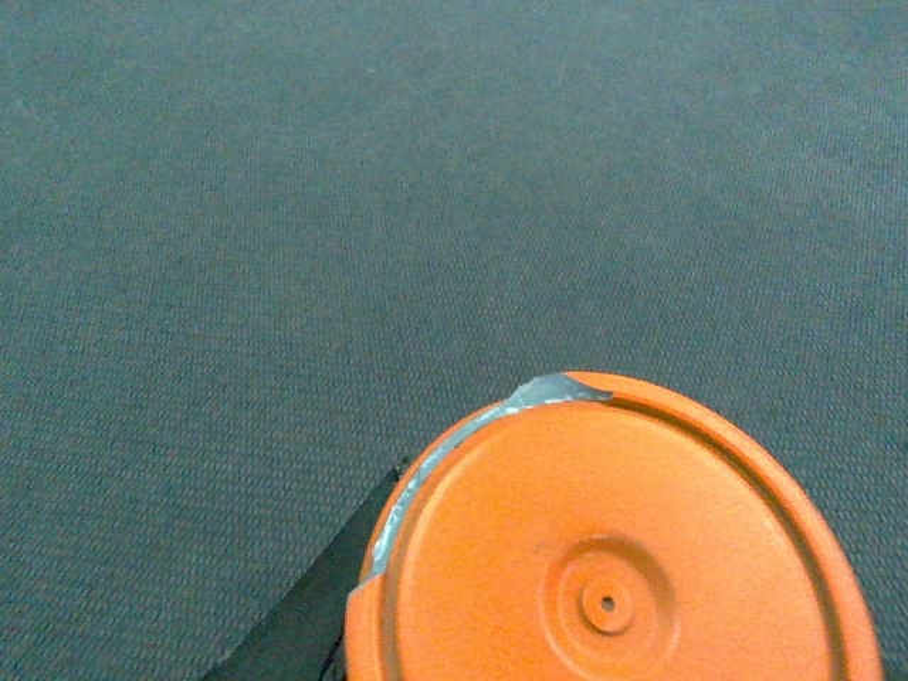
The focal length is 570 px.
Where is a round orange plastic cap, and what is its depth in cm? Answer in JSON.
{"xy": [617, 545], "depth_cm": 6.1}
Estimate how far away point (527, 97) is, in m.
0.226
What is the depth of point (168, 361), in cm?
15.5
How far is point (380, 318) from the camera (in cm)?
16.3
